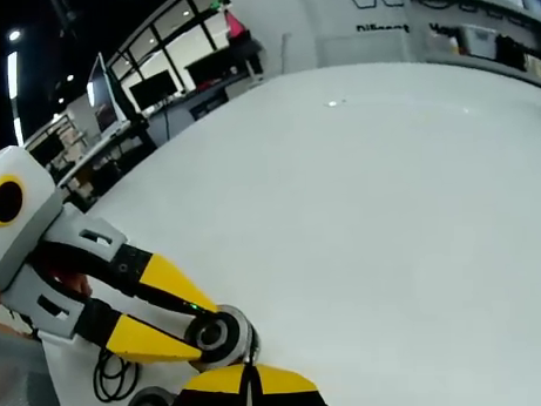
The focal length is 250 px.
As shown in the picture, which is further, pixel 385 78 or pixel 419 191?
pixel 385 78

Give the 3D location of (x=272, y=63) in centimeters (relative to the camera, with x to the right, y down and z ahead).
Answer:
(4.6, -133.2, 209.8)

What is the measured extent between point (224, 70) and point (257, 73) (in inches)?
27.97

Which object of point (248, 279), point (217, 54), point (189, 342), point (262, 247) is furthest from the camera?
point (217, 54)

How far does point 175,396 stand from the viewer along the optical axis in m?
0.093

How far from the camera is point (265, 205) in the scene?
0.231 metres

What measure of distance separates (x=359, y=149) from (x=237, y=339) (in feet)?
0.771

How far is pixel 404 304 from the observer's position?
0.115 meters

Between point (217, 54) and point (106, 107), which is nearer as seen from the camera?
point (106, 107)

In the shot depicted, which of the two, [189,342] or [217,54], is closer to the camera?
[189,342]

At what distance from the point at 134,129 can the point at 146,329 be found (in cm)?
70.6

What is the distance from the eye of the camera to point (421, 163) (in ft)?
0.697

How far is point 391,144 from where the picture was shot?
25.6 centimetres

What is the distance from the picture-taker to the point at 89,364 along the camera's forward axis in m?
0.134

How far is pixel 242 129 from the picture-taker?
1.540 ft

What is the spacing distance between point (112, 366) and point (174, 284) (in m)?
0.104

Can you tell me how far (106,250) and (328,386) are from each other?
0.469 ft

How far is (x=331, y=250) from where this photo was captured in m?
0.164

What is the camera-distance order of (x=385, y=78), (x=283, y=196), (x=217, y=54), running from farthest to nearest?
(x=217, y=54), (x=385, y=78), (x=283, y=196)

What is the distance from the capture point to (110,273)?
0.386ft

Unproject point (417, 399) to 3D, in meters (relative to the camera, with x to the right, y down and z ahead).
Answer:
(0.071, 0.085, 0.072)

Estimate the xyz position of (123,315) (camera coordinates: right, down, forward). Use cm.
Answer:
(-7.4, 5.4, 9.9)

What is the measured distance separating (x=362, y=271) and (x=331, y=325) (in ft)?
0.132
